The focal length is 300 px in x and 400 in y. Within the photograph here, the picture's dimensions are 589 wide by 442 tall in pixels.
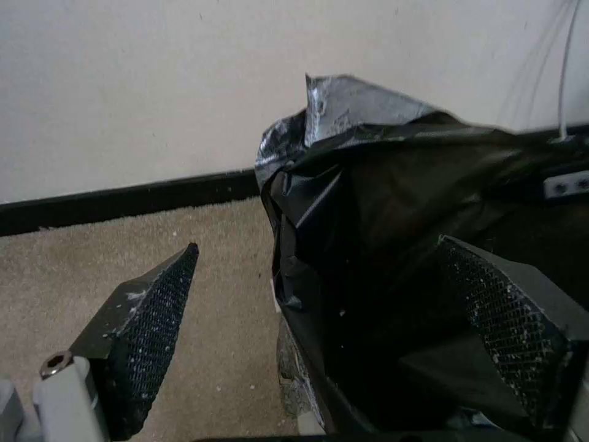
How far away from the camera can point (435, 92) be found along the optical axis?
589mm

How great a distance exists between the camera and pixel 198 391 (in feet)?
1.43

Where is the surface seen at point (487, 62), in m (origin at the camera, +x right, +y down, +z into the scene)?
(0.378, -0.237, 0.573)

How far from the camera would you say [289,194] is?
22.1 cm

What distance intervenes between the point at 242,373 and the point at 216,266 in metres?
0.15

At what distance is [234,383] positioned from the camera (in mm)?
443

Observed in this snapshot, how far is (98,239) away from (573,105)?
103.2 centimetres

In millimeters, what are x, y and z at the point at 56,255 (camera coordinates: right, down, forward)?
(-420, 41, 525)

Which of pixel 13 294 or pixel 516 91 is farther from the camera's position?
pixel 516 91

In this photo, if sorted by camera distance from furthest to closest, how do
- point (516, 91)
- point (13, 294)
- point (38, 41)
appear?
1. point (516, 91)
2. point (13, 294)
3. point (38, 41)

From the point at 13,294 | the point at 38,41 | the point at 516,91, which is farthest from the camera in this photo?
the point at 516,91

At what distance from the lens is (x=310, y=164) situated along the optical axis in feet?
0.71

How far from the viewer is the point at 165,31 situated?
1.379 feet

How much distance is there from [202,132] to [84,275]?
10.79 inches

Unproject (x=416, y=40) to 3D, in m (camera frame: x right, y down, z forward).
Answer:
(0.215, -0.239, 0.514)

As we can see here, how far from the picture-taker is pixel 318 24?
1.534 feet

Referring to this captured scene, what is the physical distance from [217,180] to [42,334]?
0.33 metres

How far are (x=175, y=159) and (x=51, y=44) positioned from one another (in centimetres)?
20.4

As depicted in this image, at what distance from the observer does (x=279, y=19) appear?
1.479 feet

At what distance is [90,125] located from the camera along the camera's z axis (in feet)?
1.53

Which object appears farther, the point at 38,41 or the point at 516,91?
the point at 516,91

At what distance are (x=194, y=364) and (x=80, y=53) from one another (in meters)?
0.37
